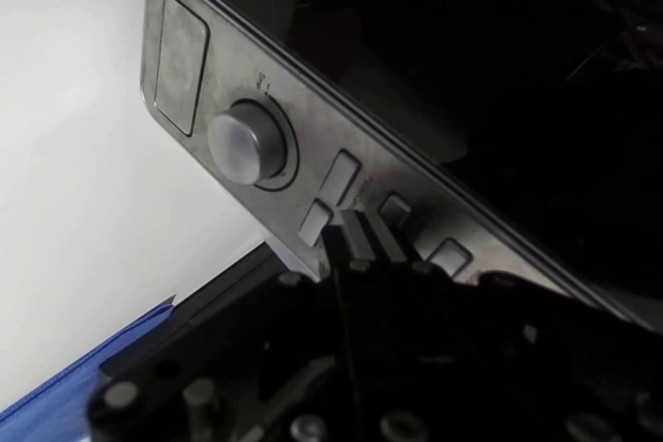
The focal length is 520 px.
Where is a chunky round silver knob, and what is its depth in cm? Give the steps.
Position in the image: (245, 142)
Edges: (226, 110), (268, 179)
Apparent size = √((268 - 226)² + (179 - 110)²) = 81 px
Real size ≈ 3.0 cm
Depth = focal length × real size / apparent size = 520 × 3.0 / 81 = 19.3 cm
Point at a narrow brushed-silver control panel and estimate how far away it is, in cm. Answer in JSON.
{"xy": [318, 127], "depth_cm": 18.1}
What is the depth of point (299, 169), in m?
0.197
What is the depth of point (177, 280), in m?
0.531
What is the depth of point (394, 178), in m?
0.166
